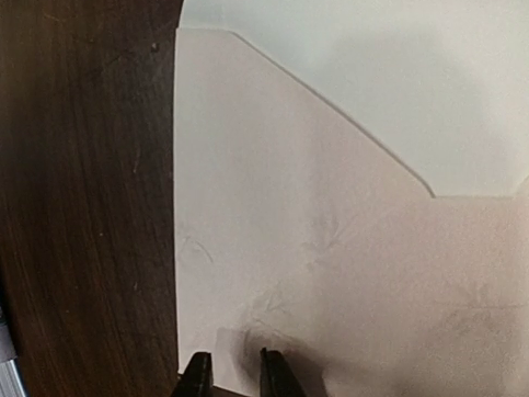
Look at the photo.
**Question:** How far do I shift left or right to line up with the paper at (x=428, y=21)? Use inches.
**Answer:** 1.7 in to the right

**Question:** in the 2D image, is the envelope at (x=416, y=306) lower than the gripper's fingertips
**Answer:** no

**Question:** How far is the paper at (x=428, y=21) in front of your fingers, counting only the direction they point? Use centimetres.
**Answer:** 1.9 cm

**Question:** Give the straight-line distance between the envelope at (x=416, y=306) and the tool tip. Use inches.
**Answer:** 2.0 in

